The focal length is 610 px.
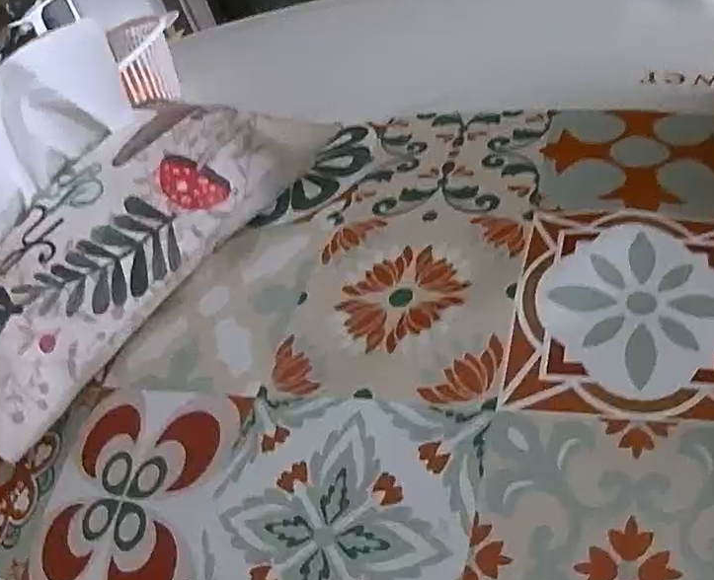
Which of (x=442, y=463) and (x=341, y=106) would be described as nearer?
(x=442, y=463)

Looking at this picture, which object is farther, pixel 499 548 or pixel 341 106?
pixel 341 106

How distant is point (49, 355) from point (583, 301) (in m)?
0.22

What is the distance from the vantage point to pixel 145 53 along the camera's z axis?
1.383 feet

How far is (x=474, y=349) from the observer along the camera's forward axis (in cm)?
20.9

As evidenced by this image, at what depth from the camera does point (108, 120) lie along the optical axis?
0.28 metres

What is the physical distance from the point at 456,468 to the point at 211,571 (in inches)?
3.53

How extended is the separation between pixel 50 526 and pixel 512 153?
27.2 centimetres

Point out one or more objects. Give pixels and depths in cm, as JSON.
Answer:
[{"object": "floral tissue cover", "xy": [109, 251], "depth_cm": 25.8}]

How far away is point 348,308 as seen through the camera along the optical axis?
0.25 metres

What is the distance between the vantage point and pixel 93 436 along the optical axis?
9.81 inches

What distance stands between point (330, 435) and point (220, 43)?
51.7cm

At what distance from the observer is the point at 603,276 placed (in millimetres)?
215

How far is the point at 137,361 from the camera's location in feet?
0.89

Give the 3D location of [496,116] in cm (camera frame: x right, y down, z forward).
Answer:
(7.2, -9.7, 31.9)

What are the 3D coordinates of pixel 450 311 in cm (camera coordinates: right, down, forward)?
(3.5, 0.8, 22.4)

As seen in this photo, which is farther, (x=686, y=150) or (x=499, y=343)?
(x=686, y=150)

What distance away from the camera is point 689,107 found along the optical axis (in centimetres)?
28.3
